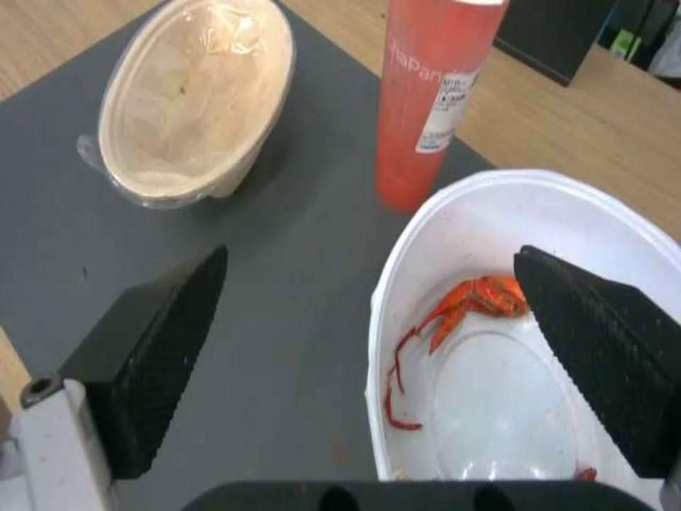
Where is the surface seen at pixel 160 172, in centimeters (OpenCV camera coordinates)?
(-14.1, -4.8, 27.0)

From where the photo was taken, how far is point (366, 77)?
419mm

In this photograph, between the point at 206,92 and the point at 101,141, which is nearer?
the point at 101,141

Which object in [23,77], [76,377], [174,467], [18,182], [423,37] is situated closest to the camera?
[76,377]

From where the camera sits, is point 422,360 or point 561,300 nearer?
point 561,300

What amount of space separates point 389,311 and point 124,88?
271 millimetres

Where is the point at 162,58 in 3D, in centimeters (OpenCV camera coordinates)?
(-17.2, -14.1, 33.3)

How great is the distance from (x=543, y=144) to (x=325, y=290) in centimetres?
29.0

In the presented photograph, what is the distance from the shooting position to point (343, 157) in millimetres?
366

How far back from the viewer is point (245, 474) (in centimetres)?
24.3

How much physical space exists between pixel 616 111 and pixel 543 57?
103mm

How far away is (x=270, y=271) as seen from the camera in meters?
0.308

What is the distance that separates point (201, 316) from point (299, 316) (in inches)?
7.67

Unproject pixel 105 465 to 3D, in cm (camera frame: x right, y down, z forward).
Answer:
(-4.7, 3.2, 6.8)

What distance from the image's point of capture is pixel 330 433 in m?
0.257

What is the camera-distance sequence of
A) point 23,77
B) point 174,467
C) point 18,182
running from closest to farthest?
point 174,467
point 18,182
point 23,77

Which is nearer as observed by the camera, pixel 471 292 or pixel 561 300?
pixel 561 300

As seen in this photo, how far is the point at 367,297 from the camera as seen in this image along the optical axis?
0.304 metres

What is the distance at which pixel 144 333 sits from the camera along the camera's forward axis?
7.7 cm

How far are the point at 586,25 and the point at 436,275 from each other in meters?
0.318

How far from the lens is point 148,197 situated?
0.250 m

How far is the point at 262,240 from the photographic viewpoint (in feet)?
1.050

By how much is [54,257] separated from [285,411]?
0.230 meters
